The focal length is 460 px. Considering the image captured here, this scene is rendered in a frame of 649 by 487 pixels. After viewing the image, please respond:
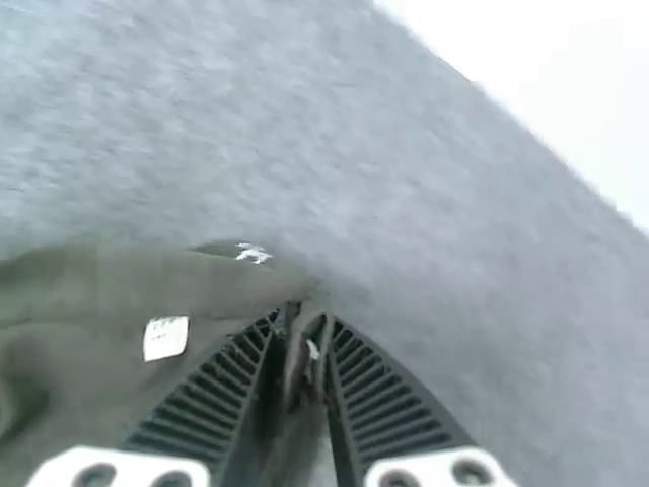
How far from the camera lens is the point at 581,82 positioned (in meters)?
0.293

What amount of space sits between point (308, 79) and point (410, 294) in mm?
149

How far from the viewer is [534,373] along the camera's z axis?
10.80 inches

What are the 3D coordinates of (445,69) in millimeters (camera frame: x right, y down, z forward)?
(77, -121, 317)

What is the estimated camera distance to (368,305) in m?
0.262

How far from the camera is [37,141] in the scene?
24.5 centimetres

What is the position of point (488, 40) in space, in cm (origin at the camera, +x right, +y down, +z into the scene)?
(10.4, -13.9, 31.2)

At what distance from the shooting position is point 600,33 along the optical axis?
26.7 cm

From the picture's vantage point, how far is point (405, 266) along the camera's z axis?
274 millimetres

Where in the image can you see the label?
[165,337]

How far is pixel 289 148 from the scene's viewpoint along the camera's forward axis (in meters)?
0.276

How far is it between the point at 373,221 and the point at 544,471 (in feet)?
0.565

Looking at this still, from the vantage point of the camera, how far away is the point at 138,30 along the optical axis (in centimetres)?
27.3

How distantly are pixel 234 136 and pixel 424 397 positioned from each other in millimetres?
215

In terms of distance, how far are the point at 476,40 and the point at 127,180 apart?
24.4 centimetres

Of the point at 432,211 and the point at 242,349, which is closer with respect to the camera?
the point at 242,349

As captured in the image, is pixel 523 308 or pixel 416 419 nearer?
pixel 416 419

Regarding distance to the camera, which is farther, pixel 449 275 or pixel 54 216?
pixel 449 275
